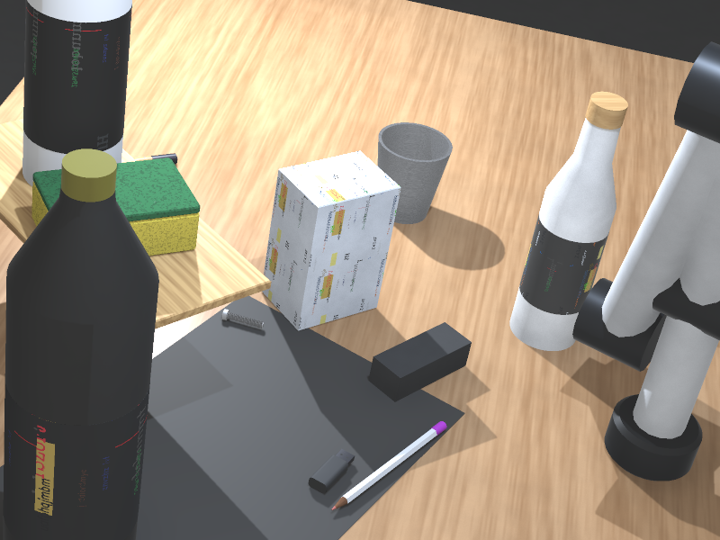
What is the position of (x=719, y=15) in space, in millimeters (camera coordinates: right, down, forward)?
(1000, -707, 3985)

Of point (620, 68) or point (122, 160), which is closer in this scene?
point (122, 160)

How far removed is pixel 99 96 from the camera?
105.5 cm

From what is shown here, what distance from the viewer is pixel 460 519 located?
3.464 feet

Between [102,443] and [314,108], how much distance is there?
0.718 metres

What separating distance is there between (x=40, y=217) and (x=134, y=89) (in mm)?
473

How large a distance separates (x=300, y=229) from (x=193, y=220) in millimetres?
135

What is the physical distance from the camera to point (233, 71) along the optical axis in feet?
5.108

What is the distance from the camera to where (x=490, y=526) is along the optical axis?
1055 mm

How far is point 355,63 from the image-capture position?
1.616 m

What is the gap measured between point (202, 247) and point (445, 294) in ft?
0.939

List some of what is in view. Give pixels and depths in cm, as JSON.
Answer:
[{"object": "plug", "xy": [330, 472], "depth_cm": 106.1}, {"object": "bottle", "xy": [571, 232], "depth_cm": 116.8}]

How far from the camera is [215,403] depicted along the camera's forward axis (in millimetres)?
1117

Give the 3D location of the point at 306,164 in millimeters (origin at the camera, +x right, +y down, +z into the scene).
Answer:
(-44, -87, 1182)

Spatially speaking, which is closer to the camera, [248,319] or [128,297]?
[128,297]

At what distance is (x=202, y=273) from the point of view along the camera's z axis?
41.29 inches

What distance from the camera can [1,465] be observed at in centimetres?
102.9

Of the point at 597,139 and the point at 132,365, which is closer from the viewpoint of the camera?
the point at 132,365
